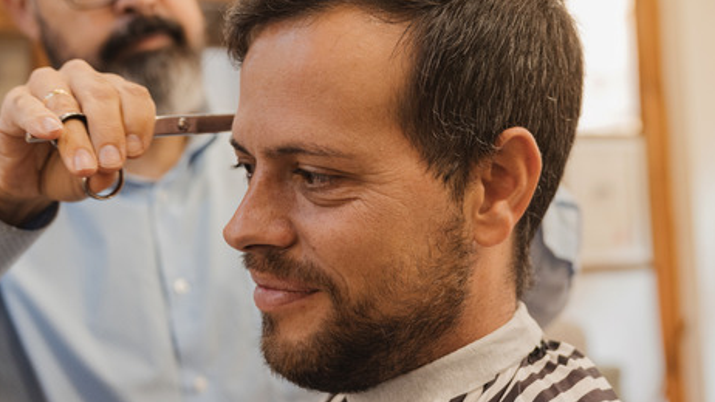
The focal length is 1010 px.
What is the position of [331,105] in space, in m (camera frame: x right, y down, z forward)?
(-0.02, -0.09, 0.97)

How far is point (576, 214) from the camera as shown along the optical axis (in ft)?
4.76

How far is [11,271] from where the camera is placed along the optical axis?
144 cm

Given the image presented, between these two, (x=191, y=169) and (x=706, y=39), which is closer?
(x=191, y=169)

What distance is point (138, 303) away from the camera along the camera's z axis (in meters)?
1.46

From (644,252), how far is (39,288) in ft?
10.2

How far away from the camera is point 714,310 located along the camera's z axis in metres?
4.19

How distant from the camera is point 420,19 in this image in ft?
3.24

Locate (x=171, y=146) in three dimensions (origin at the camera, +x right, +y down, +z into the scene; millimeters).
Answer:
(-289, -85, 1560)

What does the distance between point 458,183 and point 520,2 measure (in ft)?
0.66

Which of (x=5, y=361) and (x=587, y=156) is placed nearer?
(x=5, y=361)

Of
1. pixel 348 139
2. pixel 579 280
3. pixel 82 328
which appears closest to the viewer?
pixel 348 139

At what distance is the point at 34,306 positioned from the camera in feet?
4.72

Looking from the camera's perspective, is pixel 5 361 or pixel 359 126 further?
pixel 5 361

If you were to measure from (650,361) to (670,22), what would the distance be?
4.49 ft

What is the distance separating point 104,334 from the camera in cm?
145

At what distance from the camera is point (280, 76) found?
100cm

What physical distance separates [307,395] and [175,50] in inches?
21.3

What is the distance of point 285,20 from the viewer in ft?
3.36

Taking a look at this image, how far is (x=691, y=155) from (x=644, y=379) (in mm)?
917

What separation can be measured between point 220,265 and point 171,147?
0.68 feet

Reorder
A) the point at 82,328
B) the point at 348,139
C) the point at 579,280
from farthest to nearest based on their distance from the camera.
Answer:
the point at 579,280, the point at 82,328, the point at 348,139

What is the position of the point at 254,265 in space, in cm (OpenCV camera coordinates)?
(-10, 6, 101)
